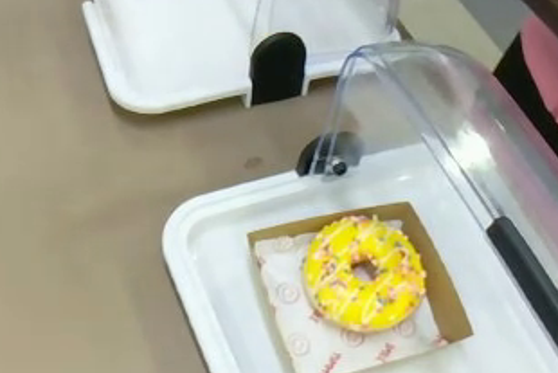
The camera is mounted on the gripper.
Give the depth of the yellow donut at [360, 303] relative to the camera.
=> approx. 48.1 centimeters
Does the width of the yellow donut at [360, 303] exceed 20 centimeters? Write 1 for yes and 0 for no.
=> 0
